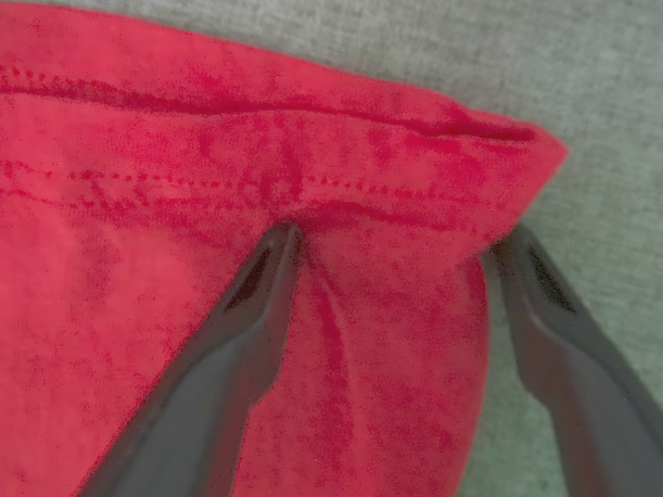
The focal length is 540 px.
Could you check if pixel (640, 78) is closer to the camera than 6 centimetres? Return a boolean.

false

